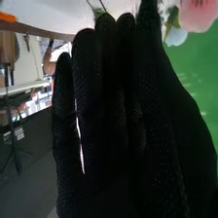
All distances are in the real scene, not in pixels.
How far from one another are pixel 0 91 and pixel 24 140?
22.2cm

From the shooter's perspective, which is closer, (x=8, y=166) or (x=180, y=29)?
(x=180, y=29)

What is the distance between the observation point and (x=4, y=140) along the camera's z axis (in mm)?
601

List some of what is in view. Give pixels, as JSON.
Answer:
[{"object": "pink flower", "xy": [197, 15]}]

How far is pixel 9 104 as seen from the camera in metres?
0.571

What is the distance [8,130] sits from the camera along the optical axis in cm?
61.5

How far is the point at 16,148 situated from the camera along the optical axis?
2.025 ft

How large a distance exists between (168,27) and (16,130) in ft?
2.618

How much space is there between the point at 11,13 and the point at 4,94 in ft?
1.882

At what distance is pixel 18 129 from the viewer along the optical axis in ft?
2.108

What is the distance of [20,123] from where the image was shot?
0.645 metres

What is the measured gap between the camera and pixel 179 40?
197 millimetres

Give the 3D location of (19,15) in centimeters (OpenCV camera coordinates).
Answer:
(-9.5, -5.5, 11.5)

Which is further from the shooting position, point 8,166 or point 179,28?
point 8,166

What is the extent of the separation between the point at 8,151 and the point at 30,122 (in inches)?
5.27

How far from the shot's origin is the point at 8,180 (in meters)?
0.596

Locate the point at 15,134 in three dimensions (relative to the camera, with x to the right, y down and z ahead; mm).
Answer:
(-541, 85, 621)
